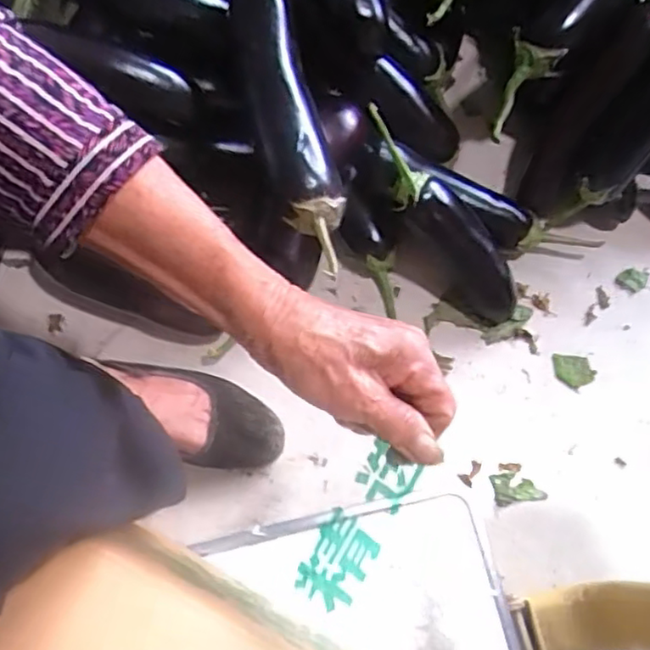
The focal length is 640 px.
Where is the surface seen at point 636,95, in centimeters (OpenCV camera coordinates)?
(32.1, -23.6, 65.1)

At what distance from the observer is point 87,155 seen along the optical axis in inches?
12.16

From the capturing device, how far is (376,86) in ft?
2.205

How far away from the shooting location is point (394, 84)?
680 millimetres

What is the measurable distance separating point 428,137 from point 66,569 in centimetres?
56.1

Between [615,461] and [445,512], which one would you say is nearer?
[445,512]

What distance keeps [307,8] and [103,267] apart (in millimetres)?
326

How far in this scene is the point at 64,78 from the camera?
0.313m

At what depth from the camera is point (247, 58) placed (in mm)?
590

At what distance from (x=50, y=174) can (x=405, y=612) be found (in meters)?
0.423

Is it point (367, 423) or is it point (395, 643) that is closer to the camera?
point (367, 423)

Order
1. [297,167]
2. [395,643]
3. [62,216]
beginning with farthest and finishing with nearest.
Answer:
[297,167]
[395,643]
[62,216]

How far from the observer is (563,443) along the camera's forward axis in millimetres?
654

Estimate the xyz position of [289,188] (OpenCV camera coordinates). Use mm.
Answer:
(-31, -120, 575)

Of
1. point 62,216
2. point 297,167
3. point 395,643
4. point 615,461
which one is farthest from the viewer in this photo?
point 615,461

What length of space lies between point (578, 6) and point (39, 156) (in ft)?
1.780

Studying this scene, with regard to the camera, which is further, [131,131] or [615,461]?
[615,461]

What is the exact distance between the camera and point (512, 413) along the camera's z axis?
0.665 m

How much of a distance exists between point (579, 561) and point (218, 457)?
370 millimetres

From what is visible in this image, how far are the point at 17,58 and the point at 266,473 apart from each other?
17.67 inches

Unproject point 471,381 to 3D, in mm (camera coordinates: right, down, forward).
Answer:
(156, 60, 676)

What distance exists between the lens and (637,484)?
640mm

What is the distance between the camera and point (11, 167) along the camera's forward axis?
0.307 m
